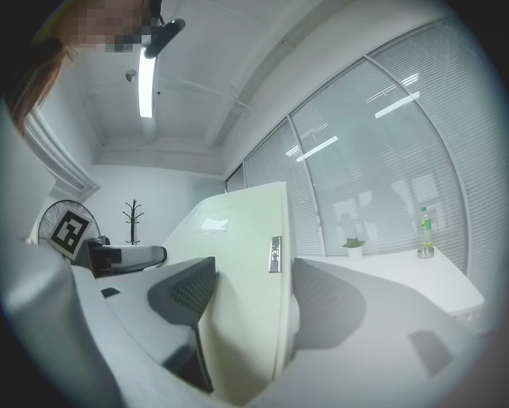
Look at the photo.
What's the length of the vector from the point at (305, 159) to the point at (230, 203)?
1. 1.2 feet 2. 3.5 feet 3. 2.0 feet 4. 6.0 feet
2
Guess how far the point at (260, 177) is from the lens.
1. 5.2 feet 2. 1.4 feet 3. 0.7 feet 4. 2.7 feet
1
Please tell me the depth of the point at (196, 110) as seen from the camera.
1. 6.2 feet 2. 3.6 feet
1
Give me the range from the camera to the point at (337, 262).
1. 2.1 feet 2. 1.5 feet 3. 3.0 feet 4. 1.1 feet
1
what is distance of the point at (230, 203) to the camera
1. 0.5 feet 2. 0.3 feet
1
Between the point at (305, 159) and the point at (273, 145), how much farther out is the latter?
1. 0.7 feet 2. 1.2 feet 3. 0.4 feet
2
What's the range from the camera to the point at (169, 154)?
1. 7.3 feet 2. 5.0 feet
1
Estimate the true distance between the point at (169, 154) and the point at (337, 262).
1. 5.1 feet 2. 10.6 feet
2
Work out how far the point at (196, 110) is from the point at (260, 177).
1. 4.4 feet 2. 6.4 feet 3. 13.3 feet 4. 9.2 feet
2
